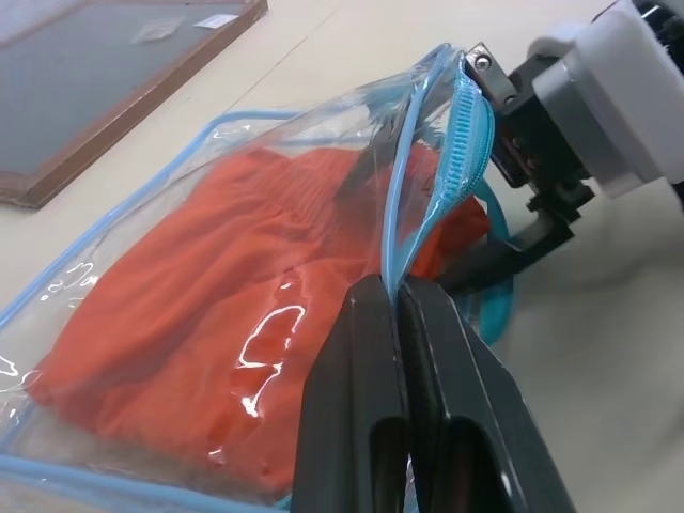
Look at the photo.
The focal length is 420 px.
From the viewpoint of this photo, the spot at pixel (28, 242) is 285 millimetres away.
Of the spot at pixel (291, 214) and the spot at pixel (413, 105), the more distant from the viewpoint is the spot at pixel (291, 214).
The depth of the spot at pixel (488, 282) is 176 millimetres.
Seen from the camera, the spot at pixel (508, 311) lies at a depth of 186 millimetres.
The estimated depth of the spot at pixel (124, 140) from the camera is 364 millimetres.
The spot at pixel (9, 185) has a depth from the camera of 327 millimetres.
